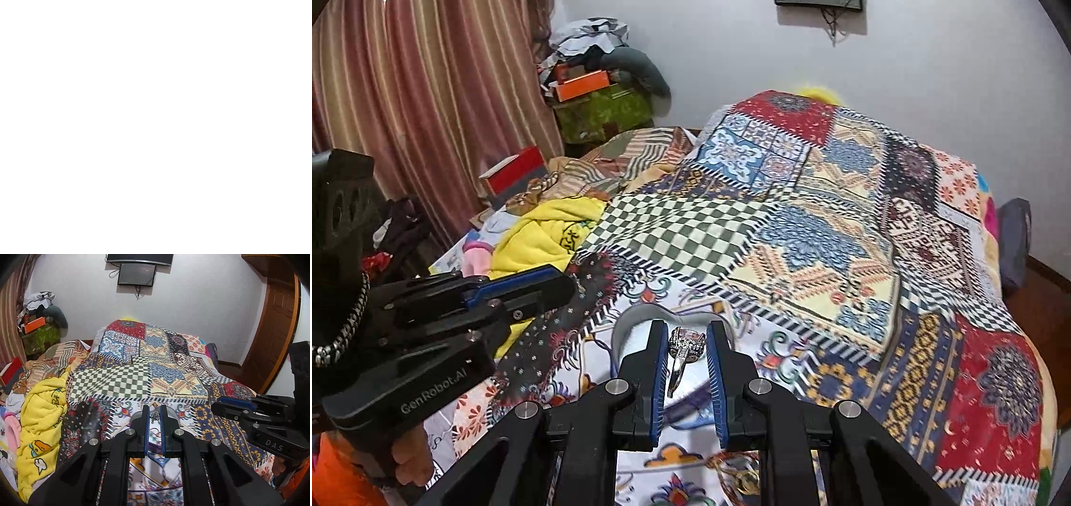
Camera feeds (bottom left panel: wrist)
Query: I'd like to know the distance between the patchwork bedspread at pixel (x=155, y=369) and the spot at pixel (x=176, y=362). Answer in centimeters.
Result: around 27.6 centimetres
Query: Could you estimate how far the patchwork bedspread at pixel (x=155, y=369) is from the camera (centimeters)?
Result: around 36.4 centimetres
Query: Check if the spot at pixel (x=98, y=396) is closer to camera than the spot at pixel (x=206, y=309).
Result: yes
Query: I'd like the distance from the camera to the spot at pixel (x=176, y=362). Answer in centimeters.
Result: around 60.9 centimetres
Query: Which is the more faraway one, the spot at pixel (x=238, y=313) or the spot at pixel (x=57, y=415)?
Result: the spot at pixel (x=238, y=313)
Query: Tell me the distance from the camera to the spot at pixel (x=213, y=349). Answer in centimeters.
Result: around 145.9 centimetres
Query: Estimate the camera's range to the spot at pixel (x=241, y=411). Answer in centimeters.
Result: around 9.3 centimetres
Query: Give me the direct distance from the spot at pixel (x=238, y=313) to the spot at pixel (x=213, y=349). Answer in centimeters.
Result: around 77.5 centimetres
